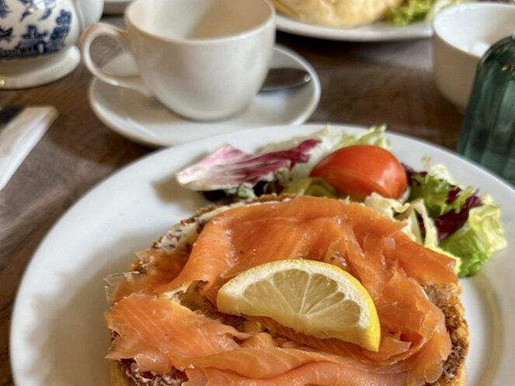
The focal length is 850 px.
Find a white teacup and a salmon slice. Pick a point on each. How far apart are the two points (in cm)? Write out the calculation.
White teacup: at (194, 47), depth ≈ 47.6 cm
Salmon slice: at (269, 340), depth ≈ 37.0 cm
Gap across the image ≈ 16.5 cm
Depth gap = 47.6 − 37.0 = 10.6 cm
Straight-line distance = √(gap across the image² + depth gap²) = √(16.5² + 10.6²) = 19.6 cm
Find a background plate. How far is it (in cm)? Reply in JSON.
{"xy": [182, 130], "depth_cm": 52.4}
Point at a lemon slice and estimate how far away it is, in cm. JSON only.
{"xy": [305, 300], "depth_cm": 37.1}
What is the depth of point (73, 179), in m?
0.501
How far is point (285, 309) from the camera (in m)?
0.372
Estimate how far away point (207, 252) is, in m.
0.394
